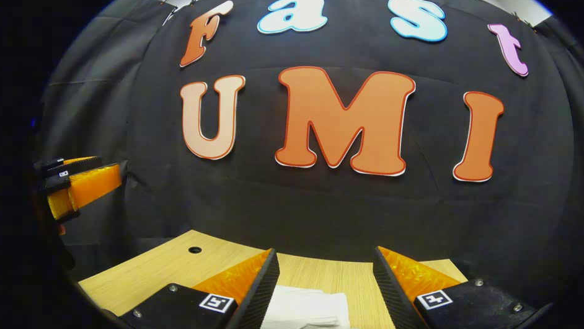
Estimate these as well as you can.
estimated 3D distance, point 225,278 to point 400,82 - 60 cm
measured depth of the black cloth wall seen at 325,210 - 60 cm
point 400,82 z-depth - 45 cm
point 356,174 depth estimate - 54 cm
the black cloth wall seen at 325,210 ↔ point 356,174 distance - 16 cm
nearer the camera, point 434,198 or point 245,53 - point 434,198
camera distance point 333,98 minus point 225,278 - 42 cm
point-to-point distance point 434,198–point 333,98 - 45 cm
